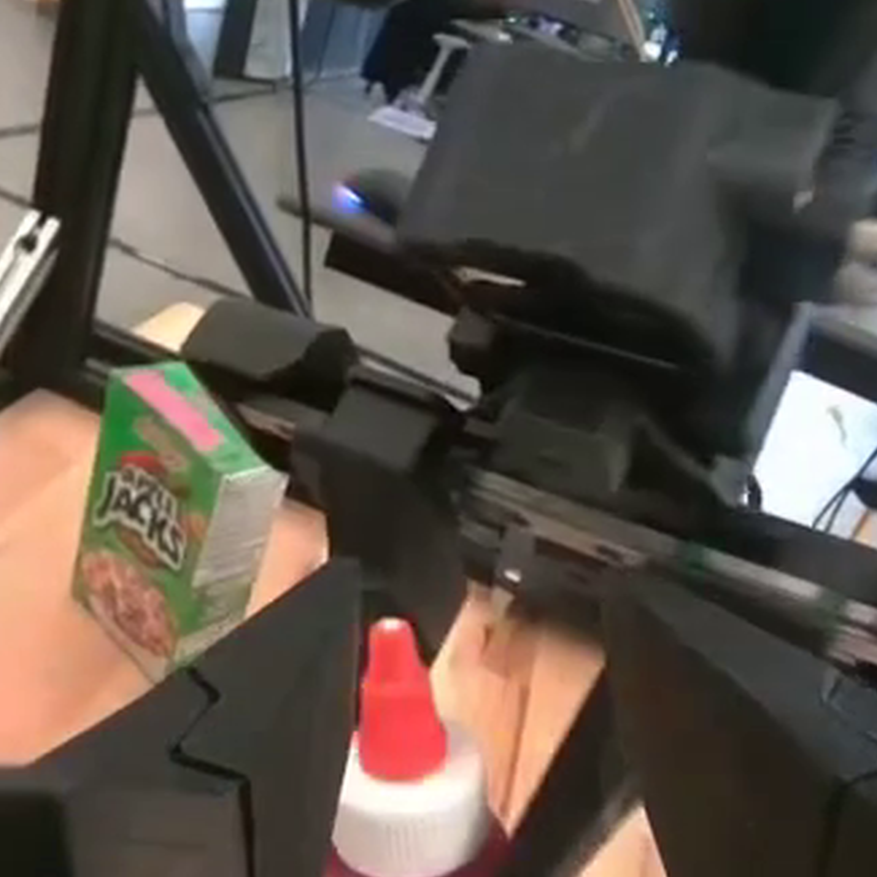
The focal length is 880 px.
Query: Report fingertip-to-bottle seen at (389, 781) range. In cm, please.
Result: 5.2cm
